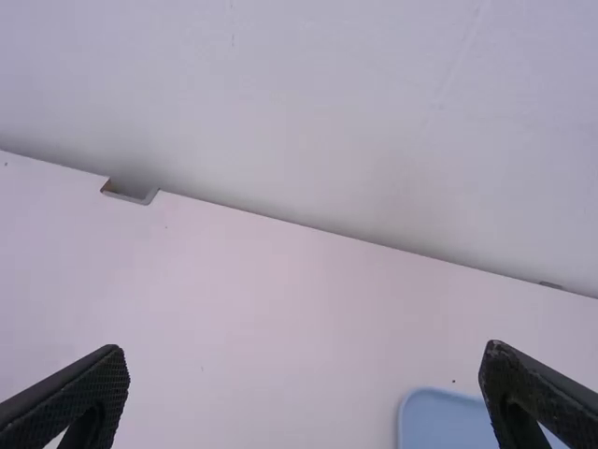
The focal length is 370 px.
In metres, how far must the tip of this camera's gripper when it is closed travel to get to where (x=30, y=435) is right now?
0.057

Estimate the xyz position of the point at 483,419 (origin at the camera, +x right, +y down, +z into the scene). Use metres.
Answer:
(0.174, 0.181, 0.344)

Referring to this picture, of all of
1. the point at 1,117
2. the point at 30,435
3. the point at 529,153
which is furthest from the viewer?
the point at 1,117

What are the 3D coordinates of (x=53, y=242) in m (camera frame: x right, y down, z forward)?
(-0.268, 0.015, 0.395)

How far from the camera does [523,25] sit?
0.967 ft

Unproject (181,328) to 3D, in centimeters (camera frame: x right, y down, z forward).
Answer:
(-11.5, 9.7, 35.6)

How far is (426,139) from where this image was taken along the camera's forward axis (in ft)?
1.251

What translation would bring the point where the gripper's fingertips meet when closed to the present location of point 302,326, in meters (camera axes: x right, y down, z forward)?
(0.002, 0.067, 0.286)

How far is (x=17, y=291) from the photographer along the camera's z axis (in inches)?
13.80

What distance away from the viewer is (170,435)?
0.294 metres

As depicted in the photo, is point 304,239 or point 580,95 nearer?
point 580,95

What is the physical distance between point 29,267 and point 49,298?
47mm

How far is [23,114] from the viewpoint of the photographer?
45.6 centimetres

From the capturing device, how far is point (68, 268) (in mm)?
376

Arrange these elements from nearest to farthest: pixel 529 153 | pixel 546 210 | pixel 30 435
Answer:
pixel 30 435 < pixel 529 153 < pixel 546 210

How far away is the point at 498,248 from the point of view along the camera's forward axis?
1.544ft

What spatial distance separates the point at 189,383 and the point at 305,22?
0.335 m

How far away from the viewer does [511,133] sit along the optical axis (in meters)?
0.359

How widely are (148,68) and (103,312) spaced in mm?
253

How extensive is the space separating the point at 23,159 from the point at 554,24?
0.593 m

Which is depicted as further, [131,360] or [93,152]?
[93,152]

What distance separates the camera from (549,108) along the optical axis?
0.337m

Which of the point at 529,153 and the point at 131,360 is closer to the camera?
the point at 131,360

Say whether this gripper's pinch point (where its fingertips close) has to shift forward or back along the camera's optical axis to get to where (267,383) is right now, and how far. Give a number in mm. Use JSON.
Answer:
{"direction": "forward", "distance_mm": 241}

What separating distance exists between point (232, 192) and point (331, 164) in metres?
0.141

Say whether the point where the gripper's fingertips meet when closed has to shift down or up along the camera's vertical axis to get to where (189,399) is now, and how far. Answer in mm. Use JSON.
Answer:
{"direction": "down", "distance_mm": 113}

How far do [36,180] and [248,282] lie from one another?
29.7 cm
